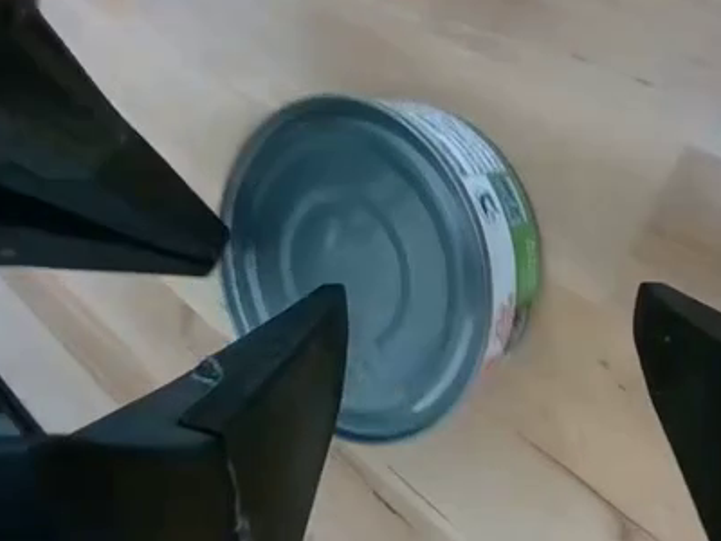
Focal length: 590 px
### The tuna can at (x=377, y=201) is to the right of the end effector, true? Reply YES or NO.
NO.

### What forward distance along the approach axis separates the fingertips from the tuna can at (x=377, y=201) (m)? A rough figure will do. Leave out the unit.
0.03

